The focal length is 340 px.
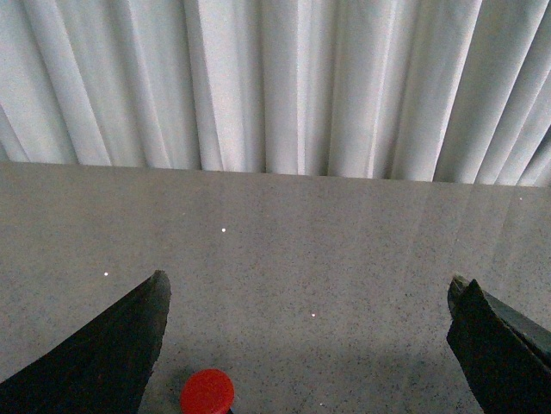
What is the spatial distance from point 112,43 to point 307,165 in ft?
1.377

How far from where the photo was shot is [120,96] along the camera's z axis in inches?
25.83

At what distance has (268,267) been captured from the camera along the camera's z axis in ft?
1.530

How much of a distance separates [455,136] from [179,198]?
522 millimetres

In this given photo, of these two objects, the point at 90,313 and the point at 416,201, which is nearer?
the point at 90,313

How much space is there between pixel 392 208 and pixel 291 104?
0.256 meters

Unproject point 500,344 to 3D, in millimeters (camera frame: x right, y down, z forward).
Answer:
(52, 30, 78)

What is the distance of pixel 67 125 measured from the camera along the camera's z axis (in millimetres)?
679

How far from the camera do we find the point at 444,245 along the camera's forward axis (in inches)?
20.08

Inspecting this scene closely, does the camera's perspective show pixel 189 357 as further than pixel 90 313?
No

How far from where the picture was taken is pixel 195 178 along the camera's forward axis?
69.2 cm

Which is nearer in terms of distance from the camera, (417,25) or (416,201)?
(417,25)

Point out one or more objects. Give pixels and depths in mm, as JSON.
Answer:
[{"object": "round red cap", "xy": [207, 392], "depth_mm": 246}]

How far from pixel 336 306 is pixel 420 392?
0.126 metres

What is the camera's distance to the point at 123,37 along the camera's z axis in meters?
0.574

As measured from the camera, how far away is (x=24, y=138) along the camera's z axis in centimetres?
70.4

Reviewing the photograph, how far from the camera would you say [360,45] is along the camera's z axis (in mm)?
552

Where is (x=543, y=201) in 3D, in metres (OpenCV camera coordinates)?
(0.491, -0.020, 0.622)
